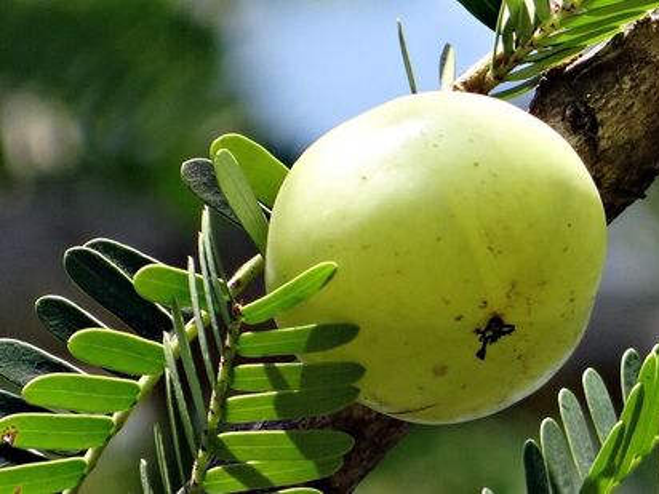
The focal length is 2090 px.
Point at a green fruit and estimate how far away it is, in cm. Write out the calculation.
Position in the image: (445, 250)
Edge pixels: (336, 128), (551, 374)
Apparent size = sqrt((551 - 336)^2 + (374 - 128)^2) = 327 px
Physical size ≈ 2.9 cm
Depth = focal length * physical size / apparent size = 2090 * 2.9 / 327 = 18.5 cm
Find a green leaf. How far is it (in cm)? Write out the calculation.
Position in the image: (267, 474)
Edge pixels: (205, 482), (341, 466)
Apparent size = sqrt((341 - 205)^2 + (482 - 466)^2) = 137 px
Physical size ≈ 1.3 cm
Depth = focal length * physical size / apparent size = 2090 * 1.3 / 137 = 19.8 cm
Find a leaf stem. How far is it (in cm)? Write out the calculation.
Position in the image: (216, 406)
Edge pixels: (194, 493), (239, 312)
Apparent size = sqrt((239 - 194)^2 + (493 - 312)^2) = 187 px
Physical size ≈ 1.7 cm
Depth = focal length * physical size / apparent size = 2090 * 1.7 / 187 = 19.0 cm
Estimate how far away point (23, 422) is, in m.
0.20
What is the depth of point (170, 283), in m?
0.19
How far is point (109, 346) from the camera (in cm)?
19.5
